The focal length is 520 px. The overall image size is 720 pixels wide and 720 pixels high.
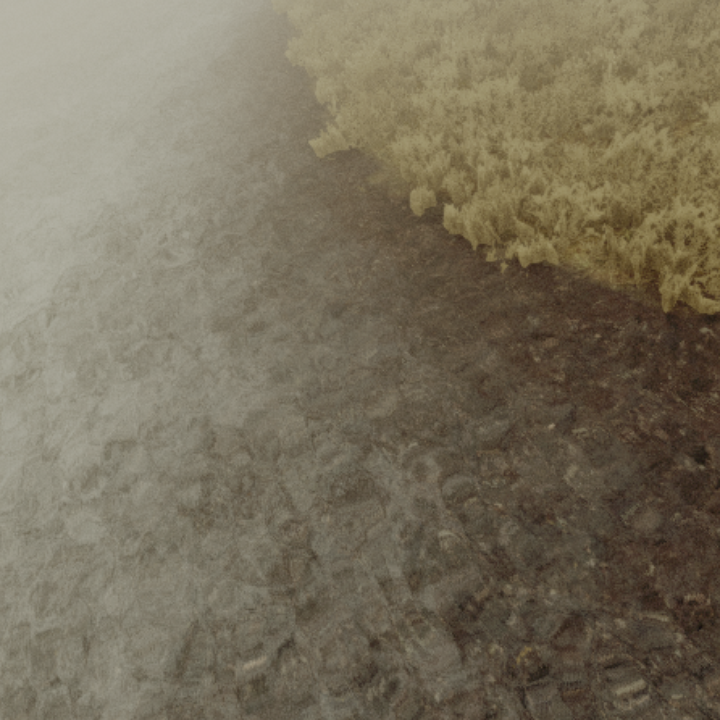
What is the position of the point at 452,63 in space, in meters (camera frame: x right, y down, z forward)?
(1.19, -3.83, 6.41)

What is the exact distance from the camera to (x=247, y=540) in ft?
13.1

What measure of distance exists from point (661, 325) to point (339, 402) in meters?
2.59

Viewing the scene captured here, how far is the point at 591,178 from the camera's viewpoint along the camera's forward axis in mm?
4901

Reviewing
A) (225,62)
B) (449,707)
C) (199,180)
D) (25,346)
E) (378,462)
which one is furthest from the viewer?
(225,62)

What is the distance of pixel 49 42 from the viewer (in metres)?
15.1

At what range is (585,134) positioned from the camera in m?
5.73

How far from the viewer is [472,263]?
502 cm

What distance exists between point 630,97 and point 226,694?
6167 mm

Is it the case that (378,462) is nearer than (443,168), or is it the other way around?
(378,462)

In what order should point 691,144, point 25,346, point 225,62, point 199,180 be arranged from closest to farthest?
1. point 691,144
2. point 25,346
3. point 199,180
4. point 225,62

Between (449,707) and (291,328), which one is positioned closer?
(449,707)

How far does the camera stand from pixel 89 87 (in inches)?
439

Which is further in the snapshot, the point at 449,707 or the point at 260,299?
the point at 260,299

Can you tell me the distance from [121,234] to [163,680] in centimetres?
553

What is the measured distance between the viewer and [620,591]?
334cm

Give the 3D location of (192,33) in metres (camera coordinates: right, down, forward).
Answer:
(-4.10, -8.02, 11.51)

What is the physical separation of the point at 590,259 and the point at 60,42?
58.6 ft

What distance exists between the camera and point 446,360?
177 inches

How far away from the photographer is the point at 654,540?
136 inches

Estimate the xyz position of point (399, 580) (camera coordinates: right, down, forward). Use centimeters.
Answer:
(24, 142, 363)

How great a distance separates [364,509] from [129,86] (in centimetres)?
1095

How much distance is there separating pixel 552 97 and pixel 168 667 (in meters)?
6.19
